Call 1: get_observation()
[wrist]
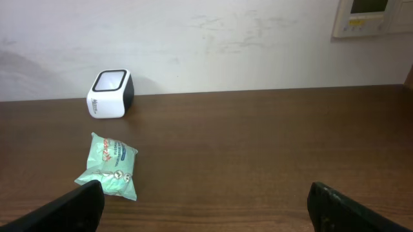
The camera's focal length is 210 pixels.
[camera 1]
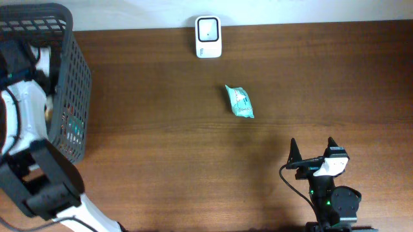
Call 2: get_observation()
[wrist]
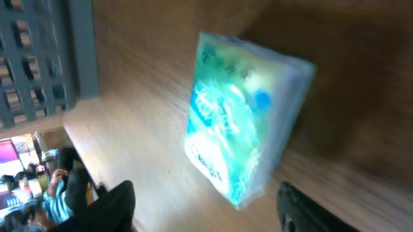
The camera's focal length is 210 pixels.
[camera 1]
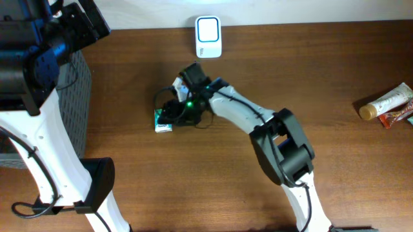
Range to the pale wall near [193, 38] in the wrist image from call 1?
Somewhere near 55.4cm.
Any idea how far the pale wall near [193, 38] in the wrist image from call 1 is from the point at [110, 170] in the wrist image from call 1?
Somewhere around 39.5cm.
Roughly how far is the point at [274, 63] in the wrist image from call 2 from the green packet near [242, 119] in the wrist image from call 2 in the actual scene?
That's roughly 2.5cm.
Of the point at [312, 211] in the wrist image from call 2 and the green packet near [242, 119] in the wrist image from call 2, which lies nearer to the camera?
The point at [312, 211] in the wrist image from call 2 sits closer.
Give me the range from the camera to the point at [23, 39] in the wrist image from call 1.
About 56.9cm.
